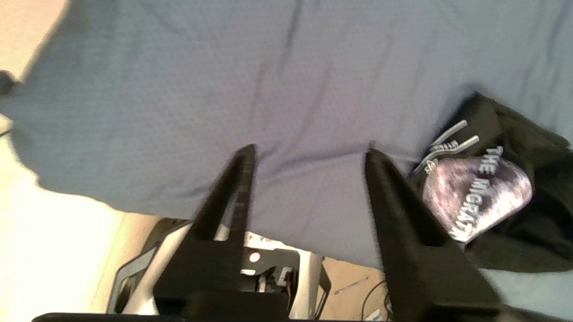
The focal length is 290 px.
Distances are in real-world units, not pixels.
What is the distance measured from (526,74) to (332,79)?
13.18 inches

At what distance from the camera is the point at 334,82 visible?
331 mm

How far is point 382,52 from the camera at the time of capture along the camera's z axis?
346mm

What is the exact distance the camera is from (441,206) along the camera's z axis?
1.238 feet

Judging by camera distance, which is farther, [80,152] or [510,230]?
[510,230]

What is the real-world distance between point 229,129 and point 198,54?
7.8cm

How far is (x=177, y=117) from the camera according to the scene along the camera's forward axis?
0.920 feet

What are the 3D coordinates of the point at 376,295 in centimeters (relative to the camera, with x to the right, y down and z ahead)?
(40.2, 61.8, 132.9)

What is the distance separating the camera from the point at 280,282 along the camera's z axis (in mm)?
833

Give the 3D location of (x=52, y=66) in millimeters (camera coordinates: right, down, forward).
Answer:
(-209, -85, 249)

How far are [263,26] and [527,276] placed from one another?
72.1 cm

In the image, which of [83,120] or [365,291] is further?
[365,291]

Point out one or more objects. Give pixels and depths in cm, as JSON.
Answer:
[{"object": "garment", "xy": [514, 134], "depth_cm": 42.9}]

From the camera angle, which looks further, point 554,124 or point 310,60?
point 554,124

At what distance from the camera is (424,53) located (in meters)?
0.370

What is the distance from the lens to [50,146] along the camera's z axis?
0.897 feet

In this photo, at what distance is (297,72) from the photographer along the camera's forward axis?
1.024ft

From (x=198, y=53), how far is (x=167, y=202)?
16.6 cm
